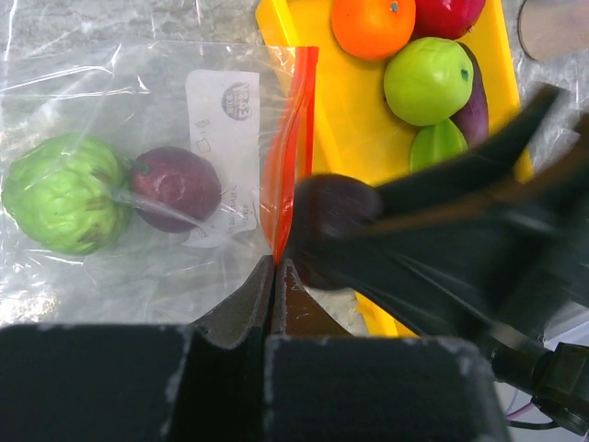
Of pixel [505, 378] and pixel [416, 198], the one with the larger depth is pixel [505, 378].
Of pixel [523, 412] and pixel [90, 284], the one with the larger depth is pixel [523, 412].
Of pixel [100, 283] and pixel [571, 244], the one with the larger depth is pixel [100, 283].
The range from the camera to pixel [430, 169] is 0.19 m.
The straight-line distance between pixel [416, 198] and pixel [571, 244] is 0.09 m.
